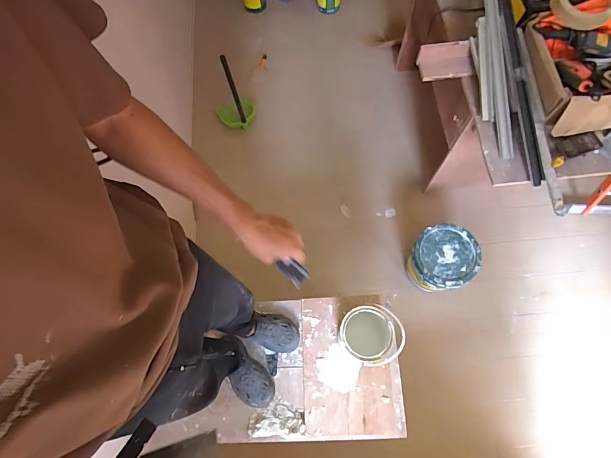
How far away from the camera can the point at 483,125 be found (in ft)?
4.487

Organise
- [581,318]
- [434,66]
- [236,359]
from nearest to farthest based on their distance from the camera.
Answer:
[236,359], [434,66], [581,318]

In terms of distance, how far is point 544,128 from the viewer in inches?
52.20

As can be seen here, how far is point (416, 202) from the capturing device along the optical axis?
2013 mm

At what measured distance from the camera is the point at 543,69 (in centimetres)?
124.6

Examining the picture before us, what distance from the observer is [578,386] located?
176.4cm

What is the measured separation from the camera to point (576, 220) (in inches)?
76.42

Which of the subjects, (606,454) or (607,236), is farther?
(607,236)

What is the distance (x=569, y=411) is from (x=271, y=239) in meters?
1.928

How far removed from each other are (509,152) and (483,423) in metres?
1.226

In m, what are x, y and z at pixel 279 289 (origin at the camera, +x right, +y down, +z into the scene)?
(-0.135, 0.311, 1.907)

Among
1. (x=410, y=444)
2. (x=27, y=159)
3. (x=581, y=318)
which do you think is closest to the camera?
(x=27, y=159)

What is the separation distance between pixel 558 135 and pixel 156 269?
1.449m

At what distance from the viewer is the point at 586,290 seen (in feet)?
6.119

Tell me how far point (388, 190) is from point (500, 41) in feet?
3.020

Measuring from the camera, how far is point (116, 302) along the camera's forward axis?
326mm

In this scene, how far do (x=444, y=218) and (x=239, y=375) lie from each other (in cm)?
134.5

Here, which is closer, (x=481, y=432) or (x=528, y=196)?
(x=481, y=432)

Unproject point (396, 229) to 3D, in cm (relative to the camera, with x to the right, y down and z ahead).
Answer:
(49.3, 0.2, 200.1)

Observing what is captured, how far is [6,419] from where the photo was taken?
0.877 ft

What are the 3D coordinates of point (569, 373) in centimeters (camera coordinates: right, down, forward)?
(126.8, 69.5, 177.3)

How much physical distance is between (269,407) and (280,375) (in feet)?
0.342

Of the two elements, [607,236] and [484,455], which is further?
[607,236]
